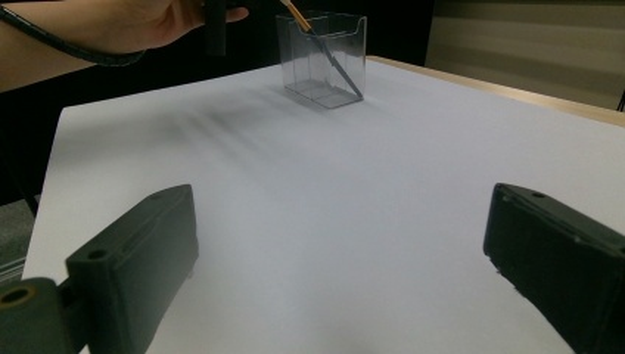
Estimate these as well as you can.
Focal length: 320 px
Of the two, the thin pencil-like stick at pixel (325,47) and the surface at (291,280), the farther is the thin pencil-like stick at pixel (325,47).
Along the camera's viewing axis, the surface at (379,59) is 65.3 cm out.
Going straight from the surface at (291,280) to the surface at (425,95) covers 32.6 cm.
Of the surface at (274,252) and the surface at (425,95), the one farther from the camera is the surface at (425,95).
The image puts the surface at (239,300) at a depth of 18.0 cm.
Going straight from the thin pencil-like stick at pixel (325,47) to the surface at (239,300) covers 29.1 cm.
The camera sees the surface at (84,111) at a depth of 46.1 cm.
